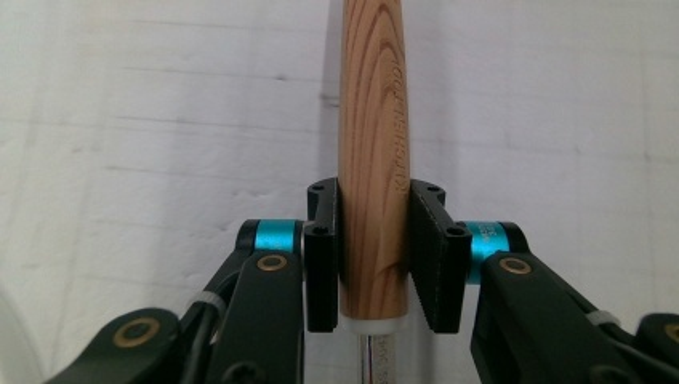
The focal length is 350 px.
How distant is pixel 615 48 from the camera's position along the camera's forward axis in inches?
4.87

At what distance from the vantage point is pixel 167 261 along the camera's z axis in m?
0.117

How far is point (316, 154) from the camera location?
0.121m

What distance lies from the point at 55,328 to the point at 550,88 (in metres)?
0.188

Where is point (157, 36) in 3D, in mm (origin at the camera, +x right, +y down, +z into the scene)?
(-69, -60, 132)

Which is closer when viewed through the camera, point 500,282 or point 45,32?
point 500,282

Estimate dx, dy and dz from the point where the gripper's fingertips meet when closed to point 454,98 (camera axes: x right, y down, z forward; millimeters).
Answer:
(30, -40, 10)

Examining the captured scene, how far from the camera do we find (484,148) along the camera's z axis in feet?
0.392

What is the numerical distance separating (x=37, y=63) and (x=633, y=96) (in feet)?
0.723

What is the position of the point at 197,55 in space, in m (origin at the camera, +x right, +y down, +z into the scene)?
(-0.053, -0.051, 0.130)

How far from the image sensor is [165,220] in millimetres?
119

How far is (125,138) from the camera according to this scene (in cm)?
12.5

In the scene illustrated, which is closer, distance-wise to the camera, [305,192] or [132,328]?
[132,328]

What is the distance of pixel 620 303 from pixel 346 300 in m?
0.093

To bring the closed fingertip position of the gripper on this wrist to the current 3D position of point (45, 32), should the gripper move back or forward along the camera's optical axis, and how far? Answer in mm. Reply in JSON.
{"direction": "forward", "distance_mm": 22}

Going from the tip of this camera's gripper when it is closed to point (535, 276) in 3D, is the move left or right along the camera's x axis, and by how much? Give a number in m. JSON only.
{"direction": "right", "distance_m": 0.024}

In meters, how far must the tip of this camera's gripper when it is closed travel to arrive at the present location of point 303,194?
0.024

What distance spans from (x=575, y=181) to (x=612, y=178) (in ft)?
0.043

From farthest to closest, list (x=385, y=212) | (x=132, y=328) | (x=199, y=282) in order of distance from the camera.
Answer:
(x=199, y=282), (x=385, y=212), (x=132, y=328)

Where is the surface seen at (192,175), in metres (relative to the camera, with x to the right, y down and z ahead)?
(-0.051, -0.006, 0.122)

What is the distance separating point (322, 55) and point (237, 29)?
35 millimetres

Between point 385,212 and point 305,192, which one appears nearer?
point 385,212

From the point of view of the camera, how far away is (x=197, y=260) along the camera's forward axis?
0.117m

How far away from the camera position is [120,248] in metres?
0.118

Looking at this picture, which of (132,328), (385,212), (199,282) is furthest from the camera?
(199,282)

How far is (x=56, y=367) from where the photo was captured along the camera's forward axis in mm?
112

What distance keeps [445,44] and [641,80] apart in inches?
2.76
